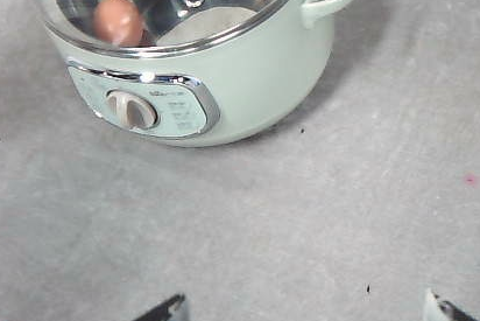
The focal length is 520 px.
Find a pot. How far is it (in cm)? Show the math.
Pixel: (224, 78)
Opposite edges: (51, 37), (332, 37)
Apparent size = 332 - 51 = 281 px
Real size ≈ 22.3 cm
Distance from the camera = focal length · real size / apparent size = 520 · 22.3 / 281 = 41.3 cm
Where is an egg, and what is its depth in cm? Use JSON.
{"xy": [119, 20], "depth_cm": 45.3}
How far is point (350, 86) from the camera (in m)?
0.510
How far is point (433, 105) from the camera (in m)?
0.491
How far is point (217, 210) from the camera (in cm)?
46.2
